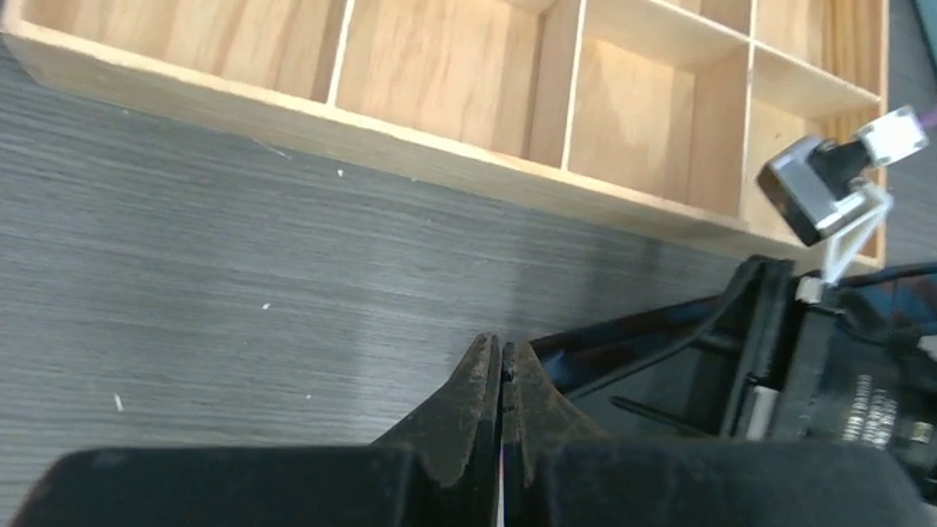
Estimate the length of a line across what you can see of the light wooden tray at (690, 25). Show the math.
Physical size: about 43.3 cm
Opposite edges: (96, 97), (884, 97)
Size in the image = 884 - 96 = 788 px
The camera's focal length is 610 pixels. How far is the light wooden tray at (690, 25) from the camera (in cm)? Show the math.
Depth = focal length * physical size / size in the image = 610 * 43.3 / 788 = 33.5 cm
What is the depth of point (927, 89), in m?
0.481
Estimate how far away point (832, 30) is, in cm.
42.7
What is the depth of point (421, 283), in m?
0.305
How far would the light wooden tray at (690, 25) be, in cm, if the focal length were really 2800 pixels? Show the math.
Depth = focal length * physical size / size in the image = 2800 * 43.3 / 788 = 153.9 cm
